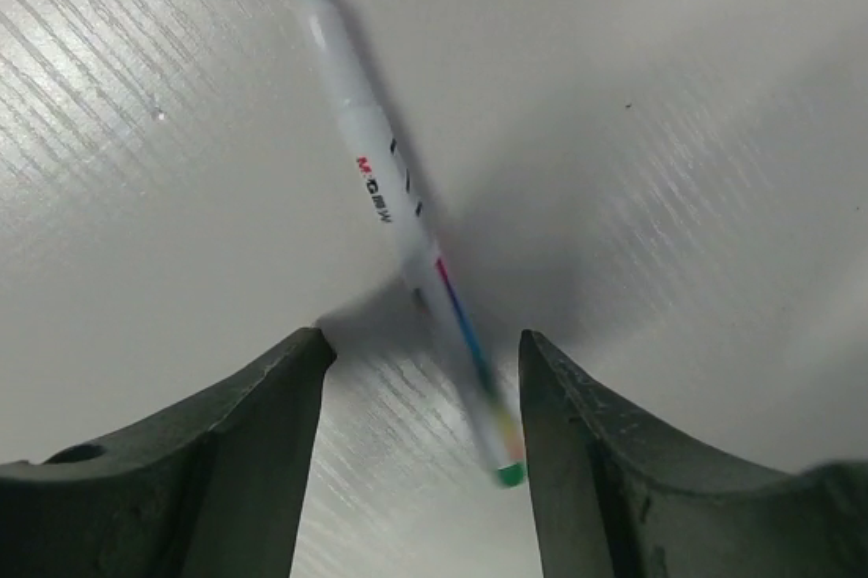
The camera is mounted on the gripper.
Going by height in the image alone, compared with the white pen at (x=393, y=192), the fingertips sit lower.
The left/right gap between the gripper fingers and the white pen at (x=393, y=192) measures 1.3 centimetres to the left.
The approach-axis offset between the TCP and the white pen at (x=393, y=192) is 1.8 centimetres.
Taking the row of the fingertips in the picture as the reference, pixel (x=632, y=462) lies below it.
